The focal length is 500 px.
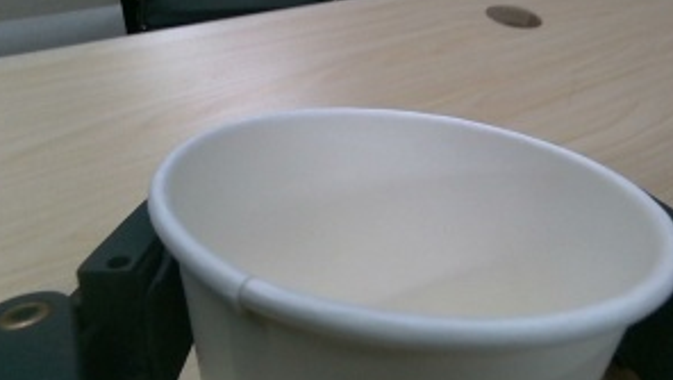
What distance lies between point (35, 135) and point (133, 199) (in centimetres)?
7.5

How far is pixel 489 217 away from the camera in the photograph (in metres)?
0.09

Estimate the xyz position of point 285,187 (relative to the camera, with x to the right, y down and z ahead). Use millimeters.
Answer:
(-9, 0, 90)

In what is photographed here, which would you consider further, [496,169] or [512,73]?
[512,73]

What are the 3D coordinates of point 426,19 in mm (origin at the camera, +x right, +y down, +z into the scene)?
(74, -141, 401)

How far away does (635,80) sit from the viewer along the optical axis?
35.0cm

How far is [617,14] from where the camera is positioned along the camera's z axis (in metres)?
0.44

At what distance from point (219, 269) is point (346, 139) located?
0.153ft

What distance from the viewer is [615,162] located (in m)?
0.27

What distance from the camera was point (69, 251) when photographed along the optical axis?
0.659 feet

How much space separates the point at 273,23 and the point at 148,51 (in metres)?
0.10

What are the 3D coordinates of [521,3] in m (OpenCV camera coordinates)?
(0.172, -0.173, 0.448)

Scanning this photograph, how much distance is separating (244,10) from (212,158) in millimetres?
942

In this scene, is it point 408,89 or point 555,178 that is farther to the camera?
point 408,89

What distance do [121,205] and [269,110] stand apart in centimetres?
10.2

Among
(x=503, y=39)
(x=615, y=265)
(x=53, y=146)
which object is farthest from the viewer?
(x=503, y=39)

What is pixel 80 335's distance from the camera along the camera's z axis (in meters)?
0.07

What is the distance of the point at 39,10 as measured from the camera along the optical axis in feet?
4.23

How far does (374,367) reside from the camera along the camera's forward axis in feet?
0.17

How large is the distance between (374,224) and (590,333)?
4.9cm

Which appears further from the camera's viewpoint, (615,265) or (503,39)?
(503,39)

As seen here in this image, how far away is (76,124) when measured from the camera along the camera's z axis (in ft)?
0.86

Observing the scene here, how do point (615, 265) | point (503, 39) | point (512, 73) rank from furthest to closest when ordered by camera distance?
point (503, 39) > point (512, 73) > point (615, 265)
